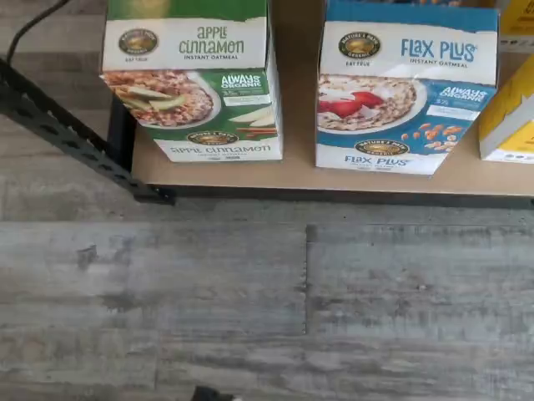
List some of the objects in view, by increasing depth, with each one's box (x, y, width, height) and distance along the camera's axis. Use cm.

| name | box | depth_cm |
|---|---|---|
| blue oatmeal box | [316, 0, 182, 175] | 36.3 |
| green oatmeal box | [102, 0, 181, 162] | 37.0 |
| yellow cereal box | [479, 55, 55, 109] | 46.9 |

